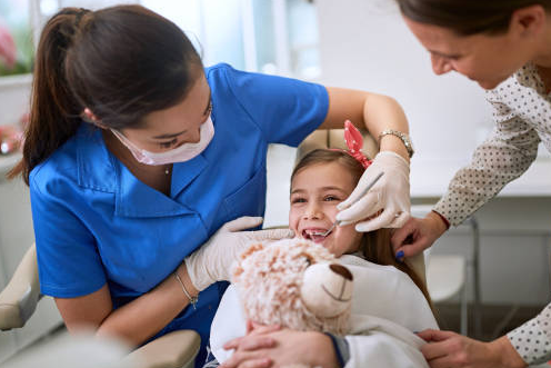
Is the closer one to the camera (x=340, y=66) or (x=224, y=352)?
(x=224, y=352)

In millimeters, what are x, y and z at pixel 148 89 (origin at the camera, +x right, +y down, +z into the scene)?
(-227, -169, 1009)

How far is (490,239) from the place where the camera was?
9.10ft

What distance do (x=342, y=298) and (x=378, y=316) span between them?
26 cm

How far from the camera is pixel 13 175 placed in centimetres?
130

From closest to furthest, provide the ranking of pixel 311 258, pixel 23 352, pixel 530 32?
pixel 23 352 < pixel 530 32 < pixel 311 258

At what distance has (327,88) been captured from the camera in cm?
149

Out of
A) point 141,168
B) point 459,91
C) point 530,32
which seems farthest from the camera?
point 459,91

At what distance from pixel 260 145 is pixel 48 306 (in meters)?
2.03

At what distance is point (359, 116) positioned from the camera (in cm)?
150

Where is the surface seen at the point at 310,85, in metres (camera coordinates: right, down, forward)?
(0.09, -0.26, 1.45)

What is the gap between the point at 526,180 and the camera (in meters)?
2.30

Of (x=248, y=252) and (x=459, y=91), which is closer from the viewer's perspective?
(x=248, y=252)

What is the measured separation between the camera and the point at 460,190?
1.29 m

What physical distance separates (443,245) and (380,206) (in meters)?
1.83

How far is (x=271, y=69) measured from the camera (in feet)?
21.0

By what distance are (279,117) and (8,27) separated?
108 inches

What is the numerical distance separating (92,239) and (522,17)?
3.09 feet

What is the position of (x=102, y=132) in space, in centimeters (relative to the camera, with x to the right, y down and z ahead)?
(-39, -12, 128)

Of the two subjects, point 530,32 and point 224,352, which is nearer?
point 530,32

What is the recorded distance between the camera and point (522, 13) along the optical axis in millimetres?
800

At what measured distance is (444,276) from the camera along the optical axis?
2.30 m

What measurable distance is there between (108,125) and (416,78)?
192 centimetres
